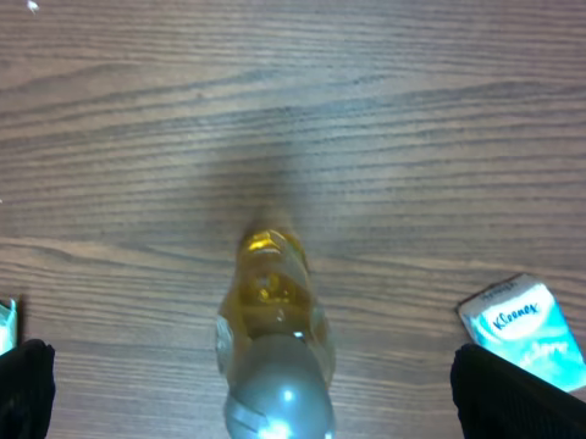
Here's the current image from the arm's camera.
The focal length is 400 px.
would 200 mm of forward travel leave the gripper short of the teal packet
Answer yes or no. No.
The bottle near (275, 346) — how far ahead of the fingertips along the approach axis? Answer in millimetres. 21
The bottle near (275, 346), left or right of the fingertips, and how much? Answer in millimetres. right: 4
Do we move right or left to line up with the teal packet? right
